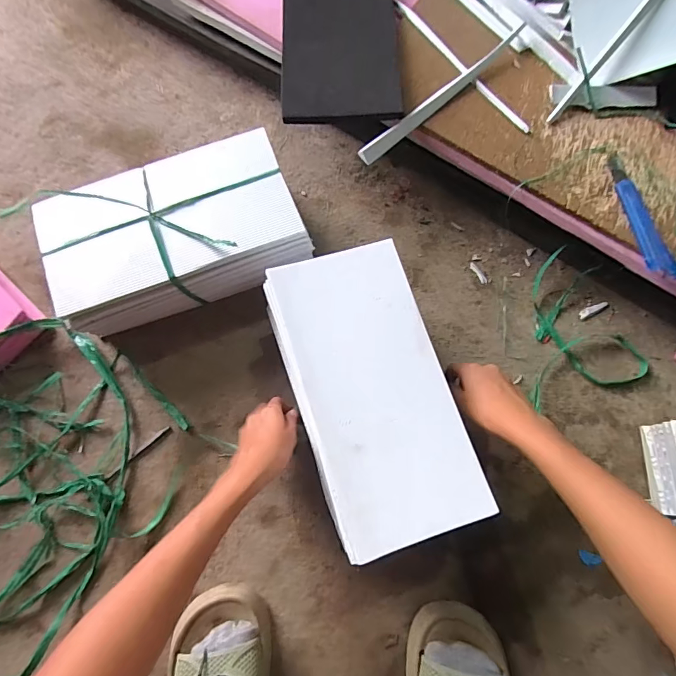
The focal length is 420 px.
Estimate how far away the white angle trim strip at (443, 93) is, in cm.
53.4
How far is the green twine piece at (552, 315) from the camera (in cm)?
54.5
